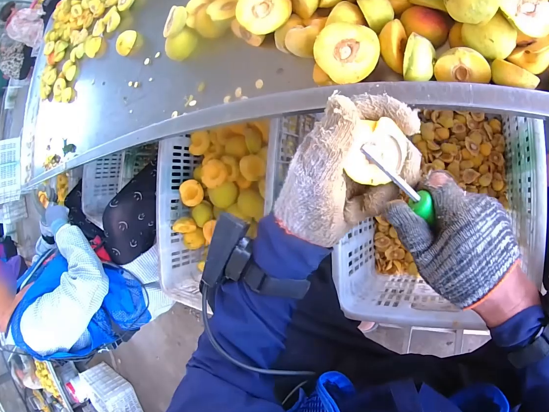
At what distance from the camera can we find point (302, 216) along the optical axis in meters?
0.24

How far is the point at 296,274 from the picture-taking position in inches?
11.07

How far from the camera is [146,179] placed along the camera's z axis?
77.3 cm

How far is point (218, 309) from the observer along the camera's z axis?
320mm

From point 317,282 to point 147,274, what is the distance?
640mm

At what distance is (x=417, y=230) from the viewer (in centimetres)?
21.3

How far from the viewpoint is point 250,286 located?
0.952 feet

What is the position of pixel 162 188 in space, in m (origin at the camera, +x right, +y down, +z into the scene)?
(-0.294, -0.051, 0.758)

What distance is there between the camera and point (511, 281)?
183 mm

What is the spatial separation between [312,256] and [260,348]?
116 mm

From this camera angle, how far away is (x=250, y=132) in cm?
67.1

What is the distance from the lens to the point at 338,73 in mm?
302

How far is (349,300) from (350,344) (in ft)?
0.48

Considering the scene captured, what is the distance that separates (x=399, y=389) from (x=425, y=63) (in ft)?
1.12

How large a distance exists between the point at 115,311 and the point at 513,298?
0.98 metres

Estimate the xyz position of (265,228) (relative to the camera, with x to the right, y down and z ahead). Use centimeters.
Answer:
(-0.8, 1.9, 26.9)

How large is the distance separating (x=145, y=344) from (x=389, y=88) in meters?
1.70

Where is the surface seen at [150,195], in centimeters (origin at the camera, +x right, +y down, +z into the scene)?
(-33.7, -3.7, 77.3)
